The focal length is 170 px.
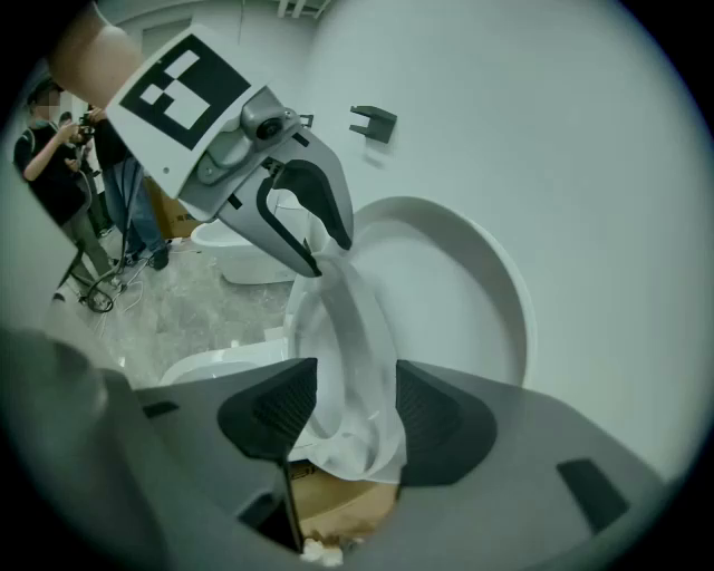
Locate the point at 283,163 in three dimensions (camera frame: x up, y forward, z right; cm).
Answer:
(8.9, 10.7, -5.4)

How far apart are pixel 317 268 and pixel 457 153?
15.85 inches

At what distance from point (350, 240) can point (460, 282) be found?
0.361 feet

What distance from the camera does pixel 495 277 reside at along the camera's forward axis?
0.10 m

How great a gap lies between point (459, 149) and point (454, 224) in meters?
0.33

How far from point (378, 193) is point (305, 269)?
0.52 m

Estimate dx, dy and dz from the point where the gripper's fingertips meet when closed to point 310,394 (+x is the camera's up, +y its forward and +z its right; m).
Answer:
(-0.014, -0.020, -0.019)

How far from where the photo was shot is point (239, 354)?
0.45 meters

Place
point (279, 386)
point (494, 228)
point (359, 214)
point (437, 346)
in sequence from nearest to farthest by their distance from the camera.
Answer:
point (279, 386), point (437, 346), point (359, 214), point (494, 228)

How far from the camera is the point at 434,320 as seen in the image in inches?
6.24

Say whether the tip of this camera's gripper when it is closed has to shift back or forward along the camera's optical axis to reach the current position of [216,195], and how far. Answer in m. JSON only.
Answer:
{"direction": "back", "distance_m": 0.019}

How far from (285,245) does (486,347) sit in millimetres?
183

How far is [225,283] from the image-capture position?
1.06 m

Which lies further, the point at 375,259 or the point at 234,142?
the point at 375,259

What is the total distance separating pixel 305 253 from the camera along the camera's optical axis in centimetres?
14.5

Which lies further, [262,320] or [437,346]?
[262,320]

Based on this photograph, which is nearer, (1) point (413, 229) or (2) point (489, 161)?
(1) point (413, 229)

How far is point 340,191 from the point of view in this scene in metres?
0.14

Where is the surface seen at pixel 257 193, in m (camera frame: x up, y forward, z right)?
(0.064, 0.106, -0.071)

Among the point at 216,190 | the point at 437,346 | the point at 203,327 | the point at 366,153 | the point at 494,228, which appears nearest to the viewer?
the point at 216,190

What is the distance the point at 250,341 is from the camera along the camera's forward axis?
865 millimetres

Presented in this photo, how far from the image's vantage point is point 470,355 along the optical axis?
0.12 metres

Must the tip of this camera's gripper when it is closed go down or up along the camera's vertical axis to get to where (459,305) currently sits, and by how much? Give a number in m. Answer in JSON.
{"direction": "up", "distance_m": 0.031}

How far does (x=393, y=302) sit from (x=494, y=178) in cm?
31.6

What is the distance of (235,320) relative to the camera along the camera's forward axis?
91.7 cm

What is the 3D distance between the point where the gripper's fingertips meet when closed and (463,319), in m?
0.11

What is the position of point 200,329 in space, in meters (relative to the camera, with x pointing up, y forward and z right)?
(-0.301, 0.795, -0.945)
